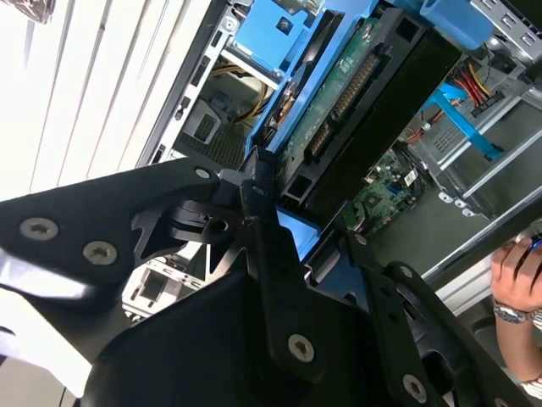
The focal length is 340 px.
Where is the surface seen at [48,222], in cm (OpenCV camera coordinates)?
(-4.5, 0.4, 6.8)

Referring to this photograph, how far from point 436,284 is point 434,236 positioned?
6.8 cm

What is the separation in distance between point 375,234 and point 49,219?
20.63 inches

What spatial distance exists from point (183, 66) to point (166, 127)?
5.8cm

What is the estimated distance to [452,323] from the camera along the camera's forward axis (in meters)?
0.100

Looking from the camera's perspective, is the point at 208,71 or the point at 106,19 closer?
the point at 208,71

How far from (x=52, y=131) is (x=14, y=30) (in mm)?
136

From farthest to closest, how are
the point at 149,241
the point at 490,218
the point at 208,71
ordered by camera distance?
the point at 490,218
the point at 208,71
the point at 149,241

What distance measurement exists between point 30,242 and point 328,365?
0.207 ft

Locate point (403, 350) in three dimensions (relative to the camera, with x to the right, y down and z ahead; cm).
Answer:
(3.1, 3.4, 7.6)

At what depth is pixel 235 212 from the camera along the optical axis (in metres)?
0.112

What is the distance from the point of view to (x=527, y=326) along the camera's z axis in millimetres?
625

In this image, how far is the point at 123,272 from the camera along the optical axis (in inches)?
2.62

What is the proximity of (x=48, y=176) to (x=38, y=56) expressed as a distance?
0.195 metres

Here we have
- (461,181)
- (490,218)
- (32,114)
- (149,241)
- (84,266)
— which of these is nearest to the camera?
(84,266)

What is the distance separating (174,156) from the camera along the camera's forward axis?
329mm

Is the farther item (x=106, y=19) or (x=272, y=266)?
(x=106, y=19)

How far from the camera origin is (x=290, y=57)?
260 mm

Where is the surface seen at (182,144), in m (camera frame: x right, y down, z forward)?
(-0.087, -0.058, 0.338)

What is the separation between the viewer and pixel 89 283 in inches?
2.43

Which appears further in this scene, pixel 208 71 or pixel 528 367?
pixel 528 367

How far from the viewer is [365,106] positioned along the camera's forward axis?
0.110 m

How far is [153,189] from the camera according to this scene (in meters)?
0.091
